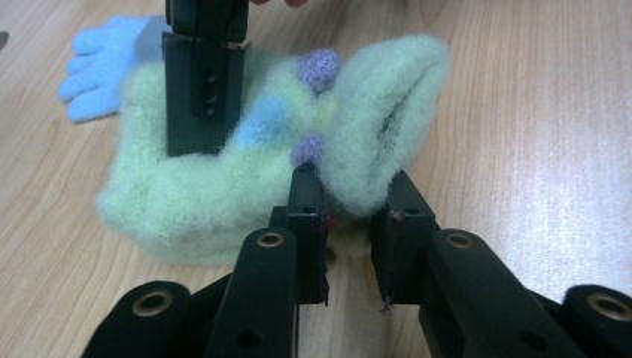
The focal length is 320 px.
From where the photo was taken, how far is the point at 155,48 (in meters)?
0.189

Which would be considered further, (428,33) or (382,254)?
(428,33)

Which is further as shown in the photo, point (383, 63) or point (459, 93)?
point (459, 93)

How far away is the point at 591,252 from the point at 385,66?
84mm

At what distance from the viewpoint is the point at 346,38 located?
168mm

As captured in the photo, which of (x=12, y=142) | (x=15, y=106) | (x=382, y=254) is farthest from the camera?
(x=15, y=106)

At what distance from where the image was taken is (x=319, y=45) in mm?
172

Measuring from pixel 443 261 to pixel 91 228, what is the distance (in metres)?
0.168

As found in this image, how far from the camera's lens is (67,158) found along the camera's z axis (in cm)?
19.1

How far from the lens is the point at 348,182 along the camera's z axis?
84 mm

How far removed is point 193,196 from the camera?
94 millimetres

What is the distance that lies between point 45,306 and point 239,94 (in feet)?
0.466

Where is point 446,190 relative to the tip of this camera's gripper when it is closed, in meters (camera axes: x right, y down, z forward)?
(0.038, -0.003, 0.005)

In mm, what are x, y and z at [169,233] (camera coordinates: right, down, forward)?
(-43, 16, 93)

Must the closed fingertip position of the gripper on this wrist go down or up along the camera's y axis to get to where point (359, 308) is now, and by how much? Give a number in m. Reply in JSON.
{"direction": "down", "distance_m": 0.036}

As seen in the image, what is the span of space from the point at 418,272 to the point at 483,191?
0.054m

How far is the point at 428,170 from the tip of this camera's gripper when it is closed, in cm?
3.6

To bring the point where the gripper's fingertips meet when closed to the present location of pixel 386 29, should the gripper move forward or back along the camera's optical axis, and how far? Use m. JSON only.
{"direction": "forward", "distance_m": 0.049}

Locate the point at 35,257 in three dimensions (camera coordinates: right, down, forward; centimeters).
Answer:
(-14.3, 4.0, 16.3)

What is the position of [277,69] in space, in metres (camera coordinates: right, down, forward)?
(-0.013, -0.036, 0.107)

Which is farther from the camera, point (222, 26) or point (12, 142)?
point (12, 142)

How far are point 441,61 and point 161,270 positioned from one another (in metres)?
0.130

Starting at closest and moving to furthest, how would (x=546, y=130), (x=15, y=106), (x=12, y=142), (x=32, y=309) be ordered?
1. (x=546, y=130)
2. (x=32, y=309)
3. (x=12, y=142)
4. (x=15, y=106)

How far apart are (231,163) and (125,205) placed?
32mm

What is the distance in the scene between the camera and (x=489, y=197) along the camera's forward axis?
113mm

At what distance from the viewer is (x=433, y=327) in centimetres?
6.8

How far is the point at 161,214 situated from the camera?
0.092 meters
